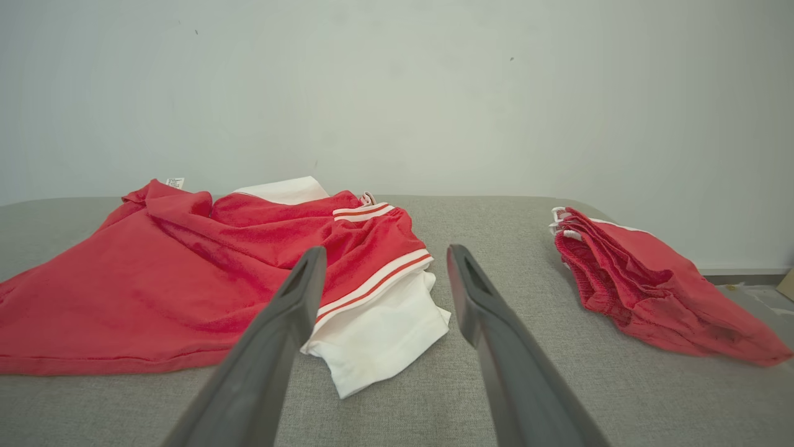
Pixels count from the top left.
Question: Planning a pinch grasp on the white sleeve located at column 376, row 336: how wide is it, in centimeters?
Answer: About 6.1 cm.

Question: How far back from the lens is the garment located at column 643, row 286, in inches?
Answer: About 9.1 in.

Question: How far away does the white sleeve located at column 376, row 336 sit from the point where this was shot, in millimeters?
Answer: About 225 mm.

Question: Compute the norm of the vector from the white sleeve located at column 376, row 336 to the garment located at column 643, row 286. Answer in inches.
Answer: About 8.3 in.

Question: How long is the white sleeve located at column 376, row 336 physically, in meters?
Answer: About 0.091 m.

